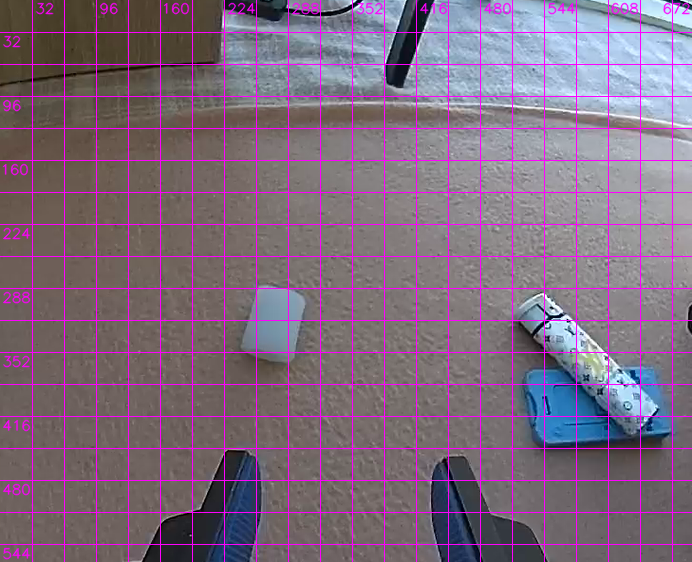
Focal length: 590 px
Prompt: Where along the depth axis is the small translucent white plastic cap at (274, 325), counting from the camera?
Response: It's about 236 mm away.

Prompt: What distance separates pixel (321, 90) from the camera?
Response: Somewhere near 345 mm.

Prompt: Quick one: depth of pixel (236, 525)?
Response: 95 mm or so.

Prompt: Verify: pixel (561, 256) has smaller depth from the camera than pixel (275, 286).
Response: no

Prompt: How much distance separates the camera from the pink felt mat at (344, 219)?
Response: Maybe 288 mm.

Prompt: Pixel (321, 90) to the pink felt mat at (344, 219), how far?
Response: Looks like 104 mm.

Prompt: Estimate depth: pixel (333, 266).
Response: 271 mm.

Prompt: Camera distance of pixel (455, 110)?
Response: Roughly 352 mm.

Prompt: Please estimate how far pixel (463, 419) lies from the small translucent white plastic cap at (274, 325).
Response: ~89 mm

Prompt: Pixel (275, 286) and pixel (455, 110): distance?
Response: My estimate is 176 mm.

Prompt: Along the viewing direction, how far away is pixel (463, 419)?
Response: Somewhere near 240 mm.

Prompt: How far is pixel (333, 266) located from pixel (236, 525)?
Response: approx 184 mm

